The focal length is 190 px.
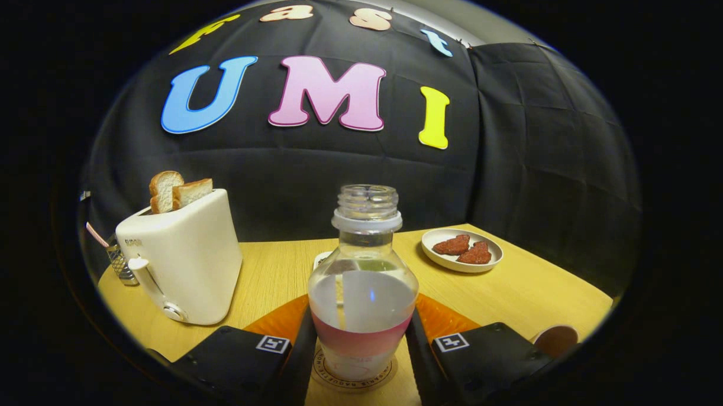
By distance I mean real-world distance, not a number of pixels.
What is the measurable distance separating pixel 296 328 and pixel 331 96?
59.4cm

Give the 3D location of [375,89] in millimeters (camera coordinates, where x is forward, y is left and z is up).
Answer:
(535, -46, 432)

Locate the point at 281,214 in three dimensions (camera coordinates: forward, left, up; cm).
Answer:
(49.3, 21.5, -3.4)

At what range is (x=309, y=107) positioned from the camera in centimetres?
46.3

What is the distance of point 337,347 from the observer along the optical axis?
86mm

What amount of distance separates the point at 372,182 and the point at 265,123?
374 mm

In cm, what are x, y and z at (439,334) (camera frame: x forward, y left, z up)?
(7.0, -4.0, -7.6)

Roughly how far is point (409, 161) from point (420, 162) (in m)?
0.06

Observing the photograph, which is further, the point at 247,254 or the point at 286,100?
the point at 286,100

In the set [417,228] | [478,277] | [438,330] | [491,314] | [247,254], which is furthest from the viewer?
[417,228]

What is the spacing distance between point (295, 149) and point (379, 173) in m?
0.27

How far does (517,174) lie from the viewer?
27.96 inches

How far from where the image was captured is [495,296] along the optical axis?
0.751 ft

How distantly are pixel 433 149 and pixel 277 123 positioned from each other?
1.835 ft

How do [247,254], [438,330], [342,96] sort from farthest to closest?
[342,96] → [247,254] → [438,330]

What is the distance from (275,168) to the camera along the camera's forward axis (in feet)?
1.51

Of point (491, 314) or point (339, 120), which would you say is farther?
point (339, 120)

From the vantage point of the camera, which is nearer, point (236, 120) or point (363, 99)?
point (236, 120)

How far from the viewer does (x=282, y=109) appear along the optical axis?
0.43 metres

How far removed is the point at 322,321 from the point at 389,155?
1.932 ft

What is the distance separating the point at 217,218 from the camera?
212 mm

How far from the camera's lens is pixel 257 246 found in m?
0.40

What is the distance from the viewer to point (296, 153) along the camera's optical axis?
478 mm
